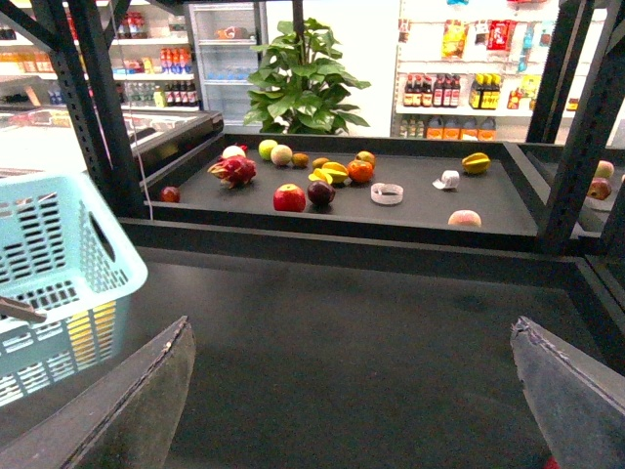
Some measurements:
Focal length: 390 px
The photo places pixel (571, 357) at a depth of 8 cm.
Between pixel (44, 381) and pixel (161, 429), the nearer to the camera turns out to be pixel (161, 429).
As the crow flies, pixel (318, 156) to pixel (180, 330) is 146 cm.
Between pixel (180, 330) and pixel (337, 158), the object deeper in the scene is pixel (337, 158).
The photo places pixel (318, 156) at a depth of 151 cm.
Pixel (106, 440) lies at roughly 6 cm from the camera.
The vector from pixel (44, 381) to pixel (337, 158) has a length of 123 cm.
